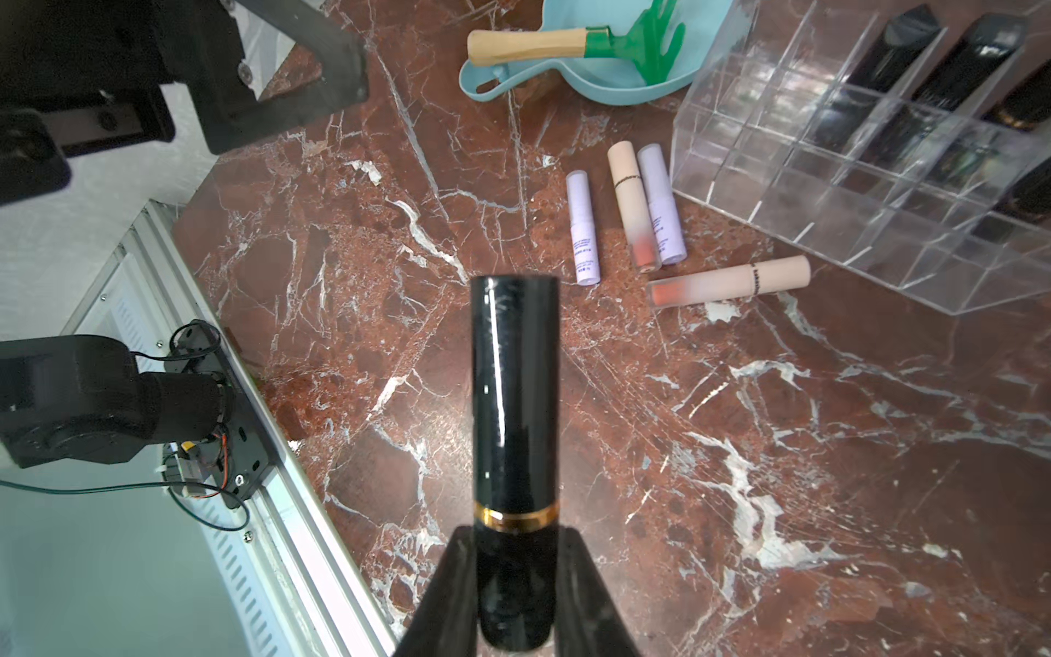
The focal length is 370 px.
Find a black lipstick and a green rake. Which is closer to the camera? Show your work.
Black lipstick: at (515, 398), depth: about 7.6 cm
Green rake: at (625, 40), depth: about 28.5 cm
Compare the depths: 7.6 < 28.5
Closer to the camera: black lipstick
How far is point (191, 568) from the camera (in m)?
0.379
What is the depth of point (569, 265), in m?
0.289
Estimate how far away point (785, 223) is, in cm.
24.0
